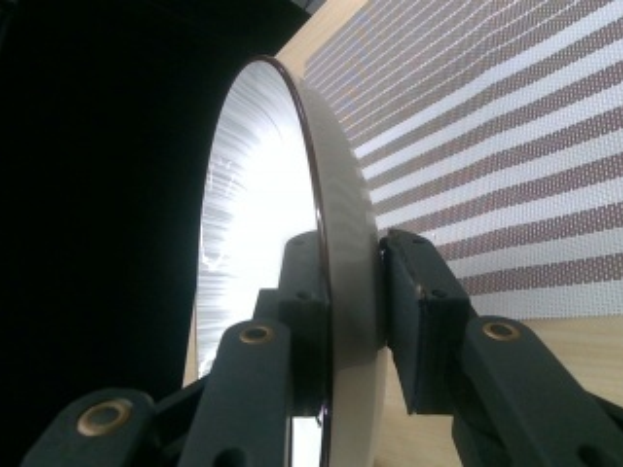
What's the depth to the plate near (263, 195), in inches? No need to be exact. About 8 inches from the camera.
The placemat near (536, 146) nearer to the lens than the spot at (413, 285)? No
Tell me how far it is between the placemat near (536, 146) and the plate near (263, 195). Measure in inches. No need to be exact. Straight line: 6 inches.
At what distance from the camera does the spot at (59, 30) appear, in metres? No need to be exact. The spot at (59, 30) sits about 1.26 metres away.
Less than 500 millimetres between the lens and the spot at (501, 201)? Yes
